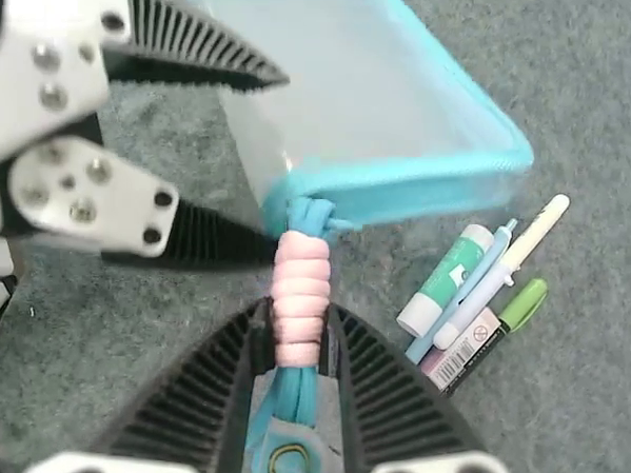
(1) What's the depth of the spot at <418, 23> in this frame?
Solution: 12.8 in
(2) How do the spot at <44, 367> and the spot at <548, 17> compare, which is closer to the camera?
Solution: the spot at <44, 367>
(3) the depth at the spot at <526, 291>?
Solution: 12.4 in
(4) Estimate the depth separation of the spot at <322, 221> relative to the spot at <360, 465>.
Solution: 2.8 in
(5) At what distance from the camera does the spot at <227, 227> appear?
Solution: 6.8 in
